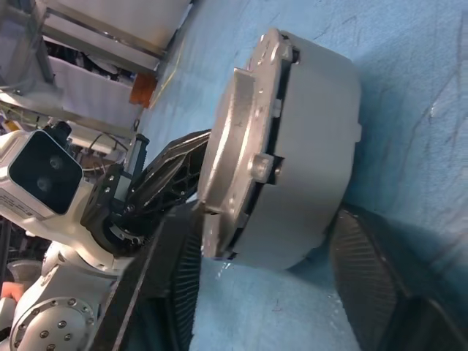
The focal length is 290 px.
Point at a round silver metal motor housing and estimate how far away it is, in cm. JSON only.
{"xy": [275, 175], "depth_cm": 8.3}
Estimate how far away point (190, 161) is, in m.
0.139
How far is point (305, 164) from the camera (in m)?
0.083
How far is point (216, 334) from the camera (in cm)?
17.5
